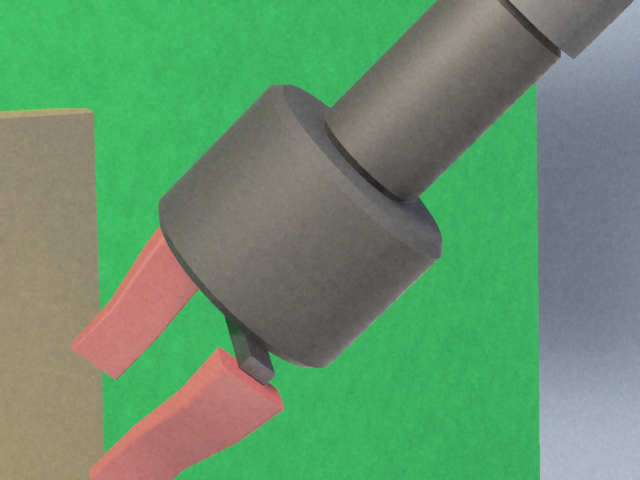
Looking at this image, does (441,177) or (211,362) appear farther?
(441,177)

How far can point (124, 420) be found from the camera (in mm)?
3560

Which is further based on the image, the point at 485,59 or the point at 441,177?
the point at 441,177

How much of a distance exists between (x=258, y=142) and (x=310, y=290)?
0.052 metres

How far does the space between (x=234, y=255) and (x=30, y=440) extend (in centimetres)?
93.2

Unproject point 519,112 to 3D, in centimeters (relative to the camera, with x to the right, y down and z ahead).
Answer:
(55.6, -35.5, 536.4)

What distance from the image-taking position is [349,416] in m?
4.426

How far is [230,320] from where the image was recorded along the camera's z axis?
2.099ft

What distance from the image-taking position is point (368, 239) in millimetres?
629

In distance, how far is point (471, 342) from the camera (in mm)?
5086

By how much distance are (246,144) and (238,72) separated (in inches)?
129.67

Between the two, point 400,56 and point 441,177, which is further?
point 441,177

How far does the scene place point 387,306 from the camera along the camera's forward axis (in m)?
0.660

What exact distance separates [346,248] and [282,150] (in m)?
0.038

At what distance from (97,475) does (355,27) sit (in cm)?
380.0

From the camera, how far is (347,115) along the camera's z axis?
645 millimetres

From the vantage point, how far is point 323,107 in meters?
0.683

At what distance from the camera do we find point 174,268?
0.721m

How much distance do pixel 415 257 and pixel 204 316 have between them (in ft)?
10.463

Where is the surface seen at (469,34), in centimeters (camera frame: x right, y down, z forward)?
(4.9, -6.7, 62.9)

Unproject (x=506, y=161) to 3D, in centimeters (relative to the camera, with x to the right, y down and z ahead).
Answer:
(51.2, -21.6, 528.3)
